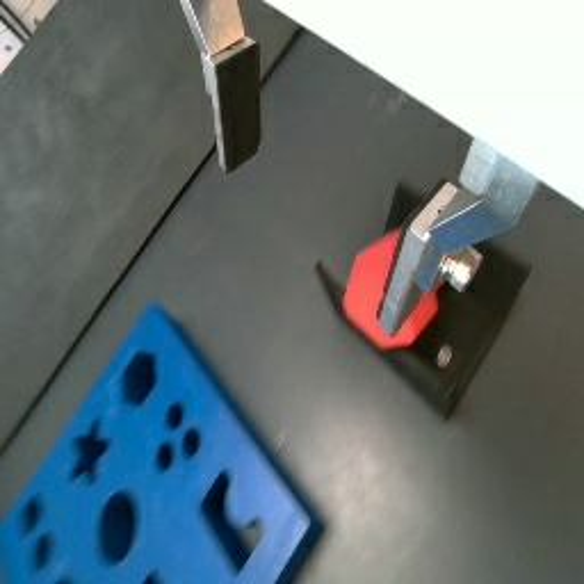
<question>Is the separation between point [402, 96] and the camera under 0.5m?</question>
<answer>yes</answer>
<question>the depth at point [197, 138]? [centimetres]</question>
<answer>Estimated at 46.7cm.</answer>
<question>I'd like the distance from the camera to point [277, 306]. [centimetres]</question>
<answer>37.4cm.</answer>
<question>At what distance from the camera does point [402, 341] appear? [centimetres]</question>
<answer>Its depth is about 24.2cm.</answer>
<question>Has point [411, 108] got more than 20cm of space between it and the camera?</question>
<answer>yes</answer>
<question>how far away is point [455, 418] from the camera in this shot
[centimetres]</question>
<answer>Somewhere near 28.5cm.</answer>
